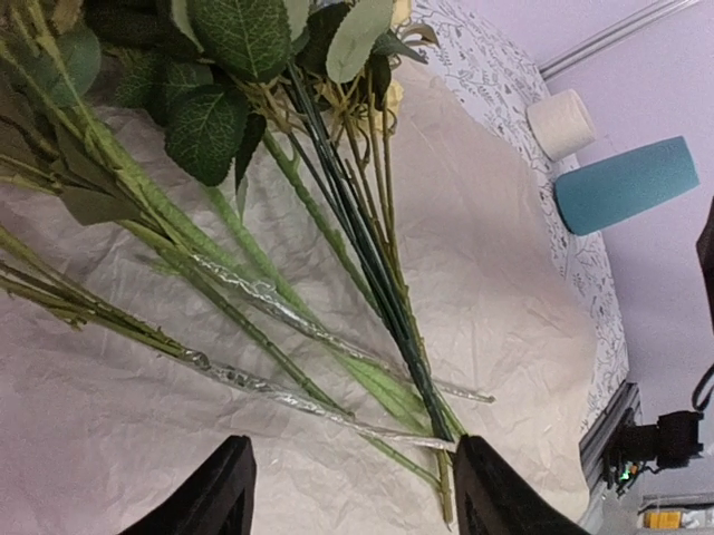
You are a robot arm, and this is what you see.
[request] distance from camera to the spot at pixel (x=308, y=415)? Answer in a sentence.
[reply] That's 176 mm.
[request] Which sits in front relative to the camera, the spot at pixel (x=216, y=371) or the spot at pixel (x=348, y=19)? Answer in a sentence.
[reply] It looks like the spot at pixel (x=348, y=19) is nearer.
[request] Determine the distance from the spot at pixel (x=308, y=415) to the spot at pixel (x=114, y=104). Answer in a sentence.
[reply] My estimate is 184 mm.
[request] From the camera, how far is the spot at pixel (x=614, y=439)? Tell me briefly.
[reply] 450 mm, roughly.
